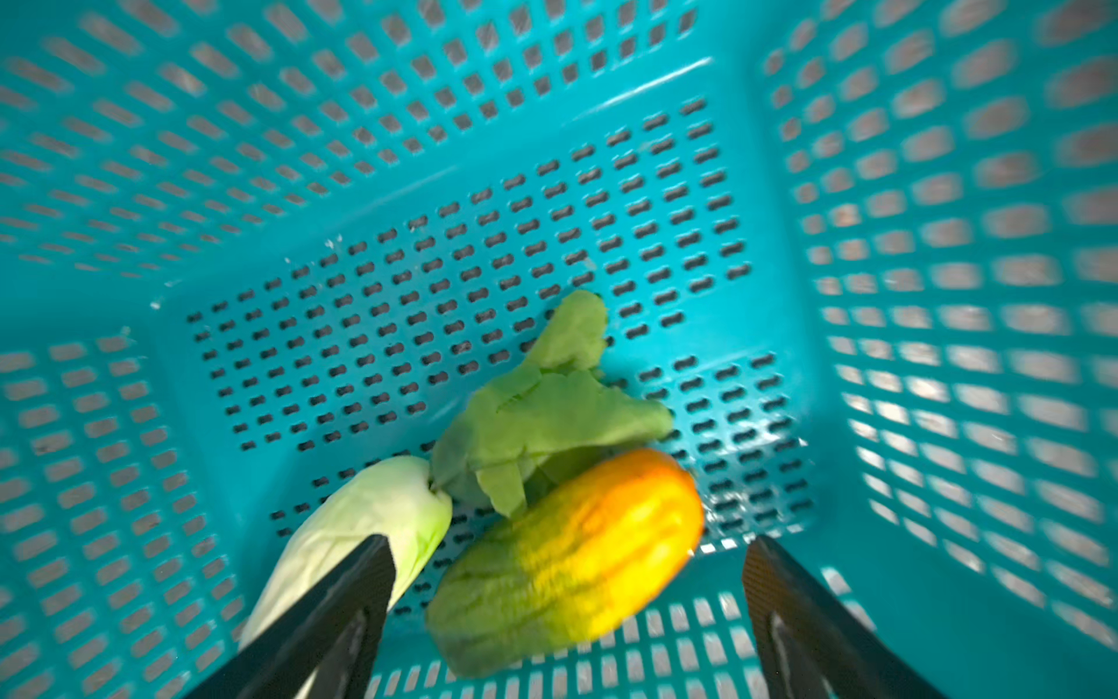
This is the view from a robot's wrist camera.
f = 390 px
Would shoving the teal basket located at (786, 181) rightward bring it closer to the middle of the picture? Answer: no
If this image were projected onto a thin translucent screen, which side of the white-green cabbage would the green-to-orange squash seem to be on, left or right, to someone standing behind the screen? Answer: left
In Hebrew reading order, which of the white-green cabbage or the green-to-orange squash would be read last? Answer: the white-green cabbage
